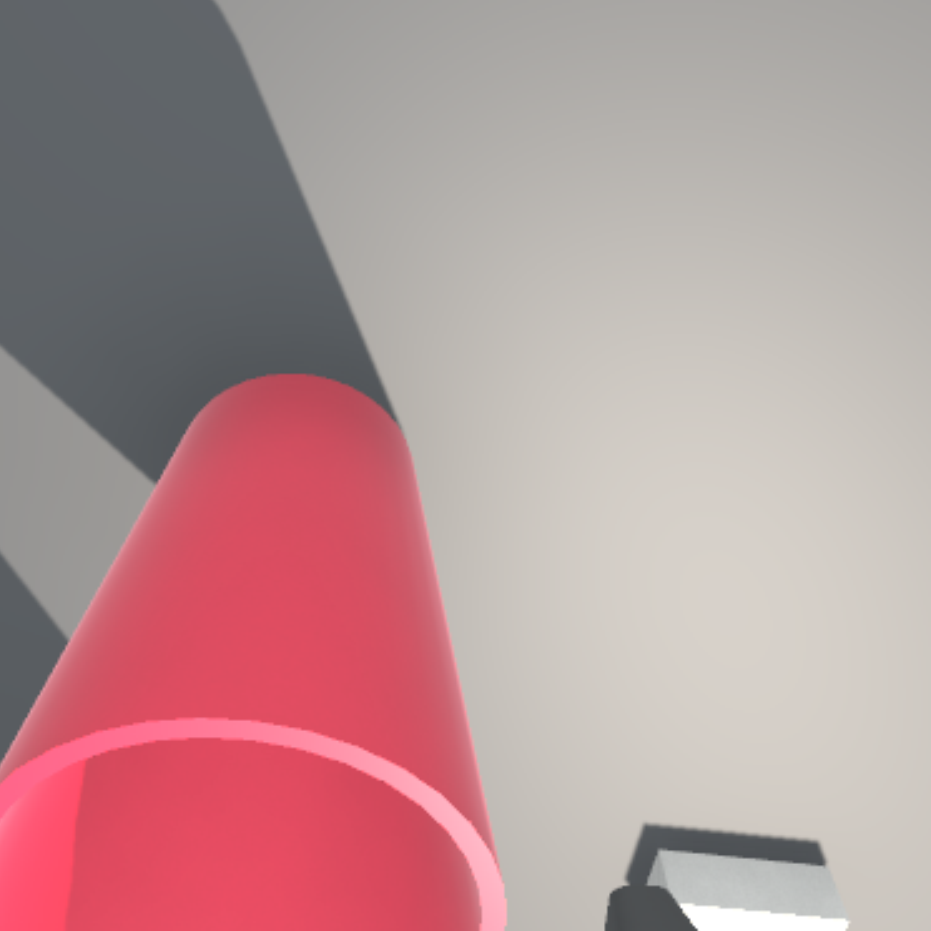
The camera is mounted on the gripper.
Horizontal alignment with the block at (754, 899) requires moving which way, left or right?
Right
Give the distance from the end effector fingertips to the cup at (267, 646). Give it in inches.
1.1 in
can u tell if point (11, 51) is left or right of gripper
Left
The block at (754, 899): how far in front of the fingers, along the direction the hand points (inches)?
4.3 in
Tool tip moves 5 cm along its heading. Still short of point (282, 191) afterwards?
Yes
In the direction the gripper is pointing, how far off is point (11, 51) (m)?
0.101 m
